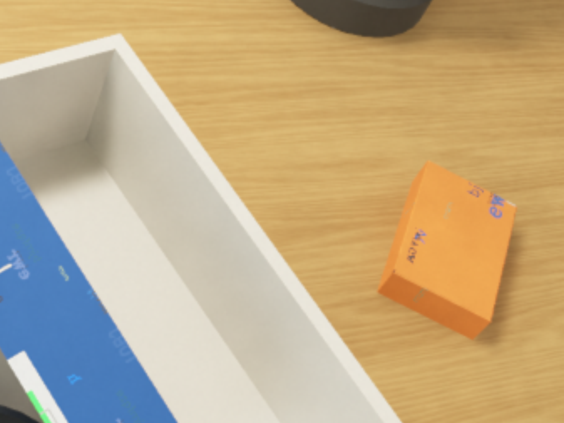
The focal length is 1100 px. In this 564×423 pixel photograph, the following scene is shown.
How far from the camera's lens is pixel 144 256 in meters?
0.569

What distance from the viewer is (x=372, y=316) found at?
1.978ft

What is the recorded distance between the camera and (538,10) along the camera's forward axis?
82.5 cm

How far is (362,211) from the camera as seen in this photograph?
0.646m

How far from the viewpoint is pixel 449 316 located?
1.998 feet

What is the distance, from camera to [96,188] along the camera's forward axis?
22.99 inches

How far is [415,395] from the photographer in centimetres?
58.2

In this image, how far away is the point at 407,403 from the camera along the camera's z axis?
0.577m
